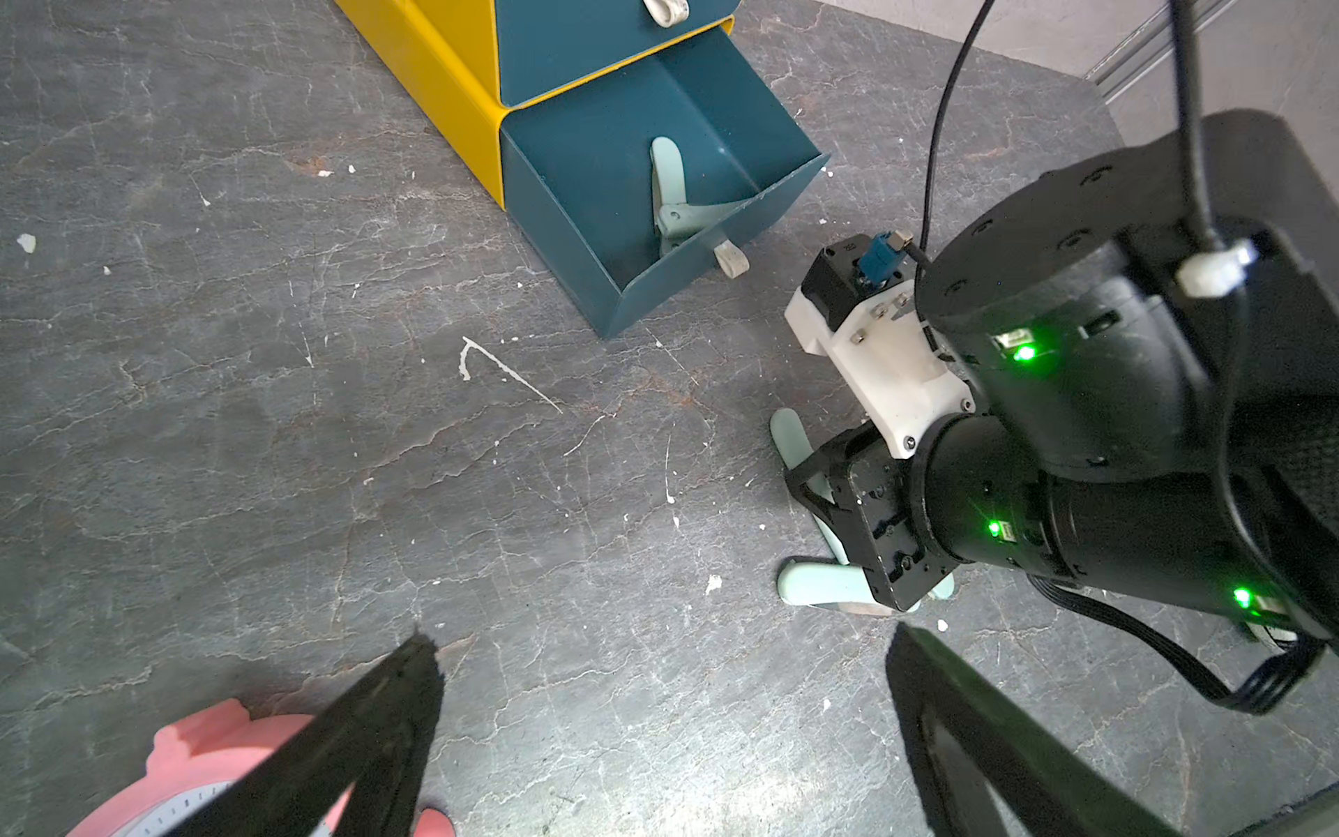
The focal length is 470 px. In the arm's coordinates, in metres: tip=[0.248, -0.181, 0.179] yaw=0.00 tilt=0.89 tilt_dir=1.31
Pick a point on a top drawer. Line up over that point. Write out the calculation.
Top drawer: at (527, 44)
Where the gripper would land: (573, 629)
Offset right in the image ≈ -0.050 m
Offset up in the image ≈ 0.235 m
Image right, in the arm's axes = (cos(yaw), sin(yaw)) = (cos(0.00), sin(0.00)) = (1.000, 0.000)
Image up, in the arm's axes = (-sin(yaw), cos(yaw)) = (0.000, 1.000)
Move = offset right · image right + offset up · image up = -0.050 · (1.000, 0.000) + 0.235 · (0.000, 1.000) = (-0.050, 0.235) m
Goal = tip + move = (0.248, -0.181) + (-0.050, 0.235) = (0.198, 0.054) m
Distance to move = √((-0.050)² + 0.235²) = 0.240 m
Lined up to begin with (within 0.02 m)? 0.240 ≥ 0.02, so no
